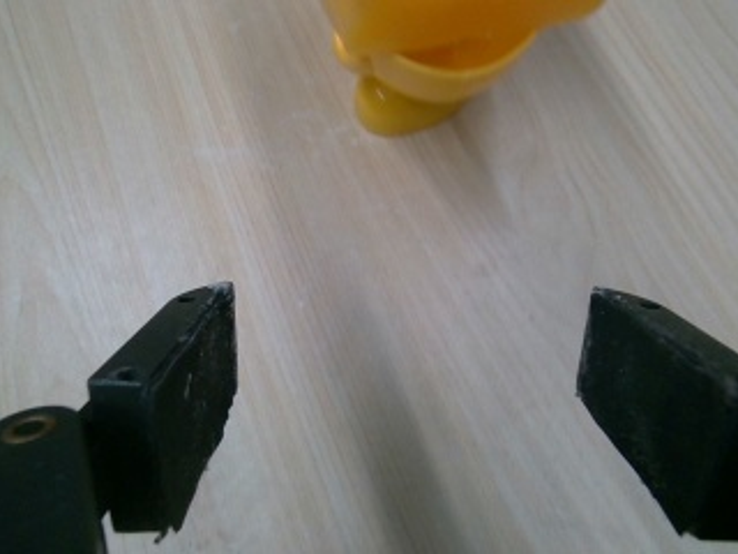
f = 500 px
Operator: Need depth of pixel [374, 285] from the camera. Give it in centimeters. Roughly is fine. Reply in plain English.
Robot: Pixel [374, 285] sits 17 cm from the camera.
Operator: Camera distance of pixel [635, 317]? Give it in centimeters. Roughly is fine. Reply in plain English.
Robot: From where the picture was taken, pixel [635, 317] is about 8 cm away.
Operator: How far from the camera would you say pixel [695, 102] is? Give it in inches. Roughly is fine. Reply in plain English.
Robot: Pixel [695, 102] has a depth from the camera of 8 in.
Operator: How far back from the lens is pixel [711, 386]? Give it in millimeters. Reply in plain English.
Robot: Along the camera's viewing axis, pixel [711, 386] is 68 mm out.
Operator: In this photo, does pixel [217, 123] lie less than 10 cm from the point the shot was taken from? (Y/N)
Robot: N.
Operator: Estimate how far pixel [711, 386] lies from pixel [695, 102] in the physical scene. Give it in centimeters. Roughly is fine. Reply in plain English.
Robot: The straight-line distance between pixel [695, 102] and pixel [711, 386] is 17 cm.
